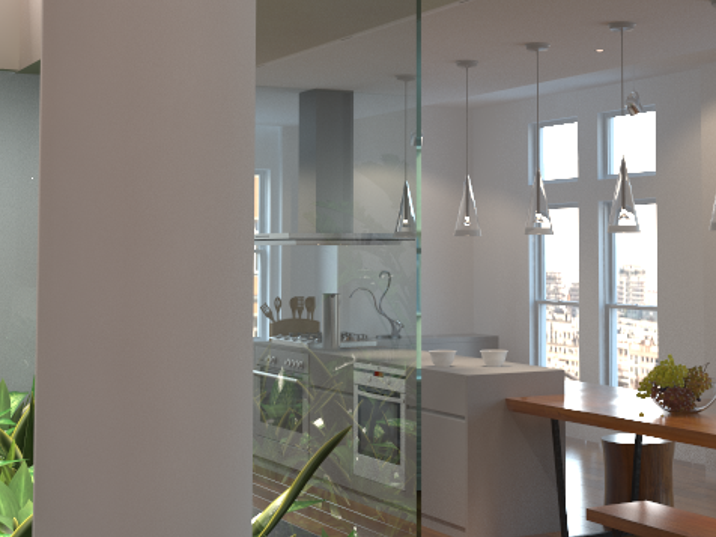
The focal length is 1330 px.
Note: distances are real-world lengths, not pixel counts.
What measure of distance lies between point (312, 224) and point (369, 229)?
1.11ft

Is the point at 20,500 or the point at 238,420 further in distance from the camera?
the point at 20,500

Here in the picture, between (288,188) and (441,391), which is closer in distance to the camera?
(288,188)

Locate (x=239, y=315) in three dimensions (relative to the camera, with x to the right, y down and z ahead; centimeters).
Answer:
(-18, 7, 206)

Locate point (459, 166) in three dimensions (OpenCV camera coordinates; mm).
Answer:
(893, -900, 11681)

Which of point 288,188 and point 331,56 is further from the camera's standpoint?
point 288,188

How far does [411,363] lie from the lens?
120 inches

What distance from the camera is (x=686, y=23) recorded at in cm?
614

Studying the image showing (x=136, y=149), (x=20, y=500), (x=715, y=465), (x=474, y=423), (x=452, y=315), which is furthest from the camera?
(x=452, y=315)

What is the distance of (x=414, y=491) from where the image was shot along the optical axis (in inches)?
120

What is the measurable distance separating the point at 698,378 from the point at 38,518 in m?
4.57

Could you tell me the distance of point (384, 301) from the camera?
3.17 metres

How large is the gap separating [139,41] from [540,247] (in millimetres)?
9199

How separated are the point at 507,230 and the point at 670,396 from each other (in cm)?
531

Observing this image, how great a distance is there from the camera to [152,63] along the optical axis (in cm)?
195

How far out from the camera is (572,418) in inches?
249

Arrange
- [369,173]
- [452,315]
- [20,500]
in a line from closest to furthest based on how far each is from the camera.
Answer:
[369,173]
[20,500]
[452,315]

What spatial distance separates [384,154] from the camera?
316 centimetres

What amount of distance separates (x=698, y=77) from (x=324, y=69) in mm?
6081

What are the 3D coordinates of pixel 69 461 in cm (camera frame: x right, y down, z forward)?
(-41, 27, 198)

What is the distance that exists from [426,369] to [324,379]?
144 inches

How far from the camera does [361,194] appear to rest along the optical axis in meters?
3.27

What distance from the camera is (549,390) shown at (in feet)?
22.8
